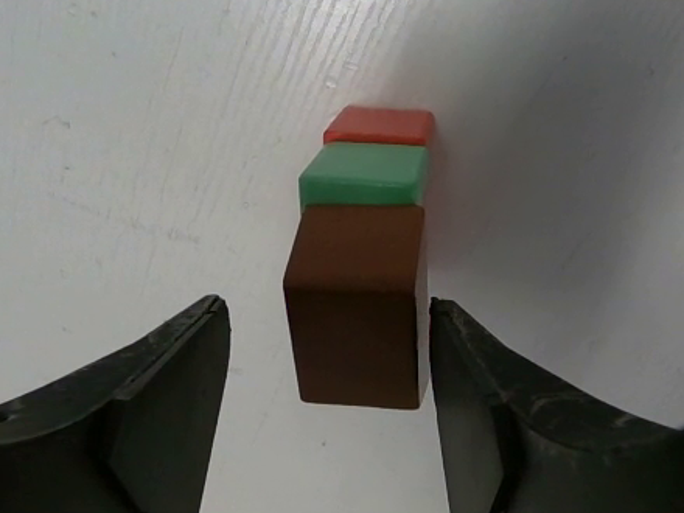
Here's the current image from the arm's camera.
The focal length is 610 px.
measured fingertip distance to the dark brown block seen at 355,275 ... 0.8 in
